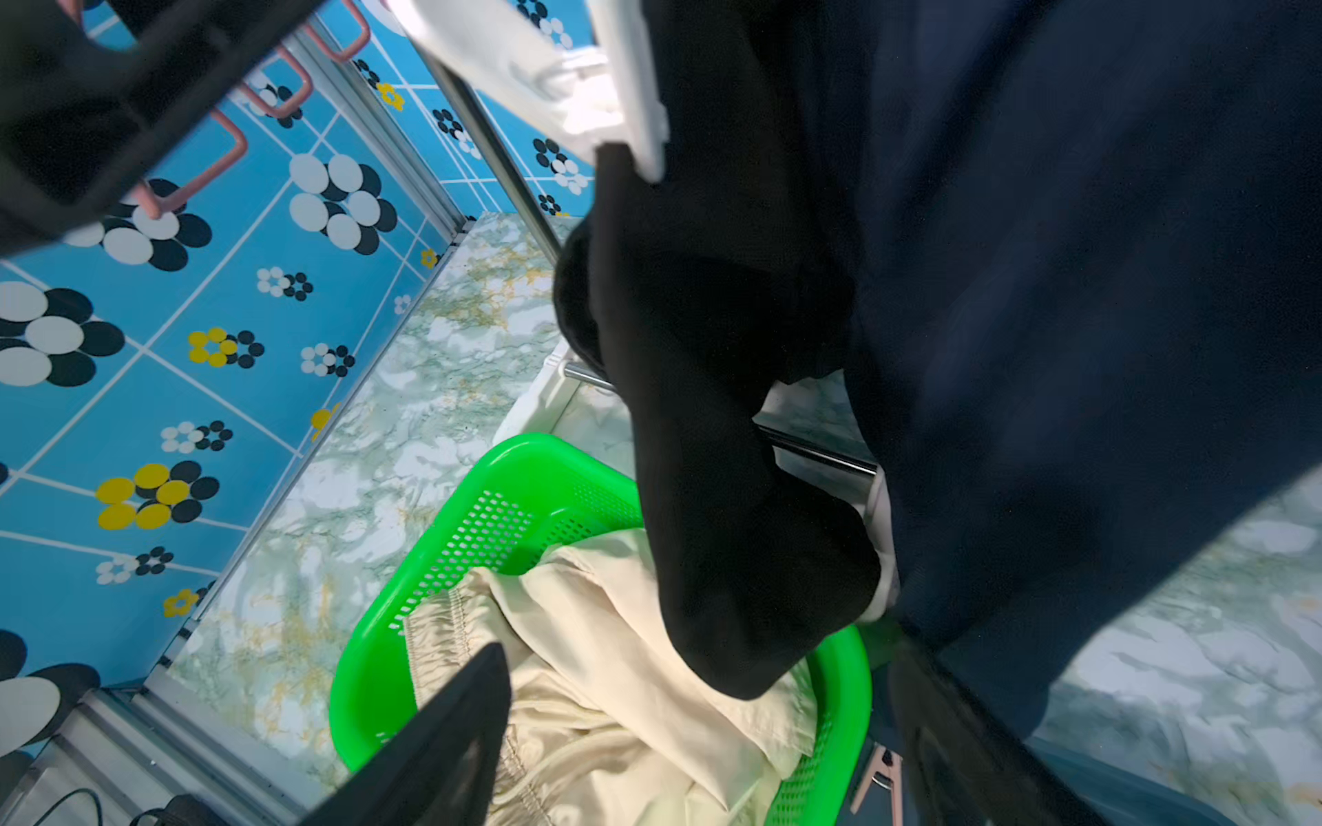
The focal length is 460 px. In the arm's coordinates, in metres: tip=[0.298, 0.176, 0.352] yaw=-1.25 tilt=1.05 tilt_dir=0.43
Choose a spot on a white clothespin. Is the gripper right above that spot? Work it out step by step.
White clothespin: pixel (585, 96)
Where the gripper would land: (762, 707)
Offset right in the picture ≈ -0.006 m
Offset up in the picture ≈ 0.079 m
Picture right, in the arm's axes = (cos(yaw), sin(yaw)) = (cos(-1.25), sin(-1.25)) = (0.315, -0.949)
Picture up, in the arm's axes = (-sin(yaw), cos(yaw)) = (0.949, 0.315)
Move = offset right × picture right + offset up × picture up = -0.006 × (0.315, -0.949) + 0.079 × (0.949, 0.315) = (0.073, 0.031) m
New position = tip + move = (0.298, 0.176) + (0.073, 0.031) = (0.371, 0.207) m
Distance to move = √(0.073² + 0.031²) = 0.079 m
Lined up (within 0.02 m)? 0.079 ≥ 0.02, so no
